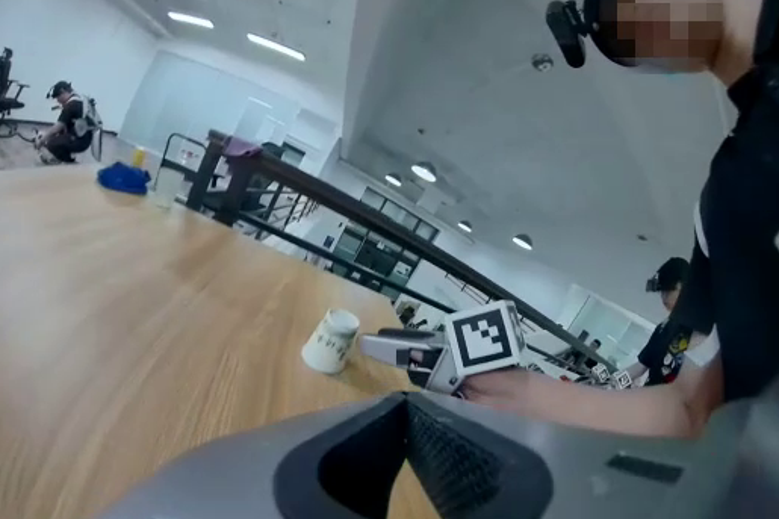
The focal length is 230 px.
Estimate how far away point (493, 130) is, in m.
3.40
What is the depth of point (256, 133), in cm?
394.4
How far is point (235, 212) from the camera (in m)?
0.72
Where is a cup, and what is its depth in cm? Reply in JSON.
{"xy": [330, 341], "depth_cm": 33.3}
